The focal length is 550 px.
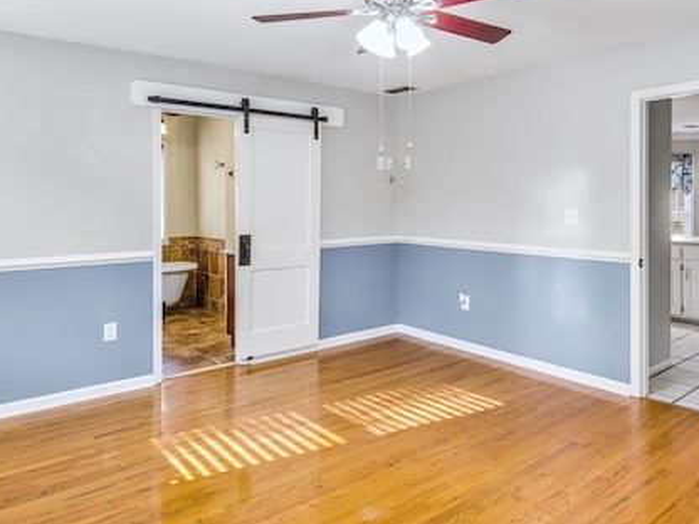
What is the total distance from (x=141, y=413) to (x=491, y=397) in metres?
2.25

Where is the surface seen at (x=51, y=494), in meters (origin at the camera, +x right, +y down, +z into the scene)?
(-1.33, 1.04, 2.74)

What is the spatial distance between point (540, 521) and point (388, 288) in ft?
10.8

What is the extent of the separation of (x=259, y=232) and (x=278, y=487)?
237 cm

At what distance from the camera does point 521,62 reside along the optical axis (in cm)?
392

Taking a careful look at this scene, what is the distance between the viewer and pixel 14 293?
145 inches

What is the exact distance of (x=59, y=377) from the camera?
3868 mm

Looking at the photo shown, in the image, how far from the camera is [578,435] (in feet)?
9.97

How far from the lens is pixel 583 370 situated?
3865 mm

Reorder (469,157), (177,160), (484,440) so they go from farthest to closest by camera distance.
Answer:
(177,160) > (469,157) > (484,440)

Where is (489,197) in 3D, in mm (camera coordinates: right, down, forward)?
(1192, -547, 4476)

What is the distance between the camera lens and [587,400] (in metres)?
3.55

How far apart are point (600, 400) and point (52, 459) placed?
3213mm

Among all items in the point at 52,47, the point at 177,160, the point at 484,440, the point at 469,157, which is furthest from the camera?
the point at 177,160

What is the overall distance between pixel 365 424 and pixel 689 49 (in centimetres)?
304

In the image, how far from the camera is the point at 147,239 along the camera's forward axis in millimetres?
4132

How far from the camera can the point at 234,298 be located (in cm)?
493

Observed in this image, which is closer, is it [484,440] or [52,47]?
[484,440]

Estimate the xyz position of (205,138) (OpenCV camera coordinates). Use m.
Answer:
(-1.72, -1.52, 6.86)

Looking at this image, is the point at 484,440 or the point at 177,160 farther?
the point at 177,160

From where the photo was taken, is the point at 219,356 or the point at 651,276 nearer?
the point at 651,276

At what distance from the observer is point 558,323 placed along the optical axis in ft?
13.1

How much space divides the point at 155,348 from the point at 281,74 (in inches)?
92.3
